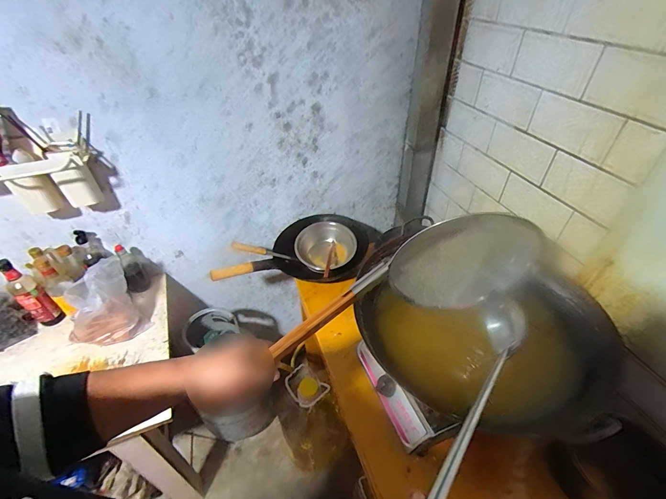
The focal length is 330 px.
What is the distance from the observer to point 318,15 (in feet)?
2.80

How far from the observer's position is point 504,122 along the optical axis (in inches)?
35.94

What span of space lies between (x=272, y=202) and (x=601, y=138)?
3.059ft

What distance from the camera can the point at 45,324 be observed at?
3.402ft

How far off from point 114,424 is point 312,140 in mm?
922

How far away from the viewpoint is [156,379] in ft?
1.40

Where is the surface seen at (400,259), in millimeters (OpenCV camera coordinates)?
(137, 20, 663)

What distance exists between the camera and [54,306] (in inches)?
40.39

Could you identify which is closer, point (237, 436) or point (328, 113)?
point (328, 113)

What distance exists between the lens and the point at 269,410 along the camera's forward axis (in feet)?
4.54

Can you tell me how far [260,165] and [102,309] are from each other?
623 mm

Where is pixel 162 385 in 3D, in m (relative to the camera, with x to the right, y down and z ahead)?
(-0.223, 0.178, 0.429)

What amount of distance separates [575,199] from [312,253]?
2.662 ft

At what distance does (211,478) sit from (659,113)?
187.0 cm

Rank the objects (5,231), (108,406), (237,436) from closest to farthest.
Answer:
(108,406) < (5,231) < (237,436)

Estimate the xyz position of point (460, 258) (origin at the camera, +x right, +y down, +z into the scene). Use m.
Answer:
(0.284, 0.020, 0.728)

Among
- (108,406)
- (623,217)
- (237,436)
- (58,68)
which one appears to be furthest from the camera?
(237,436)

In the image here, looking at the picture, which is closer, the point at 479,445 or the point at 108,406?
the point at 108,406

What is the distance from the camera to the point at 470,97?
0.99 meters

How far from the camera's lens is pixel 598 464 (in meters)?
0.73

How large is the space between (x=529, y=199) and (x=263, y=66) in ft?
2.67

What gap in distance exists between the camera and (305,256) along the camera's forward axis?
4.039 feet

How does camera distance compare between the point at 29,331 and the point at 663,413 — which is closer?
the point at 663,413
